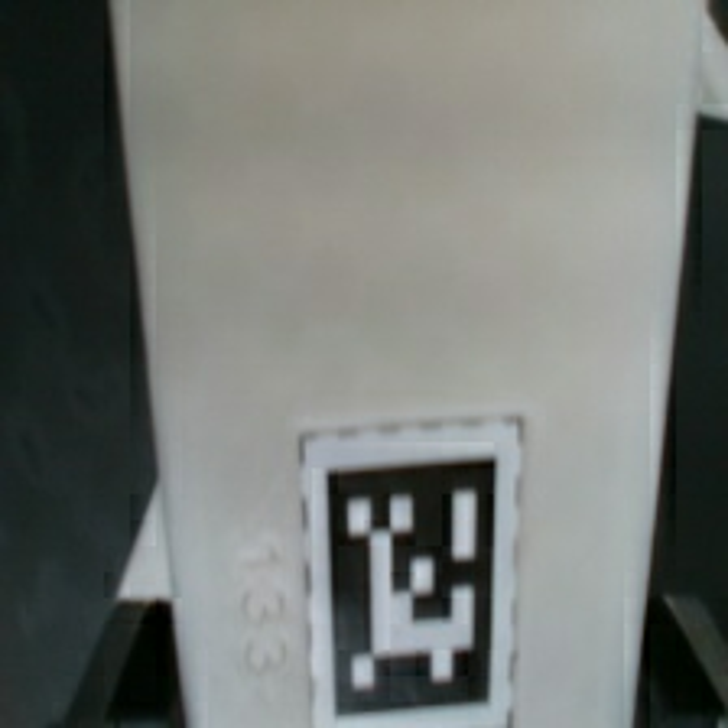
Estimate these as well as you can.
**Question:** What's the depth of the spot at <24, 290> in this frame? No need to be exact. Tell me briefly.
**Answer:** The depth of the spot at <24, 290> is 0.22 metres.

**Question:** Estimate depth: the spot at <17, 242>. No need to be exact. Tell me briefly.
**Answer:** The spot at <17, 242> lies at roughly 0.22 metres from the camera.

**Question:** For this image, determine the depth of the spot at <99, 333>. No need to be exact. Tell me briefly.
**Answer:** The distance from the camera to the spot at <99, 333> is 0.23 metres.

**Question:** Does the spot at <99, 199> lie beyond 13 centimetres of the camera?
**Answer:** yep

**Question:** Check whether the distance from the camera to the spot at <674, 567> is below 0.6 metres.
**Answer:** yep

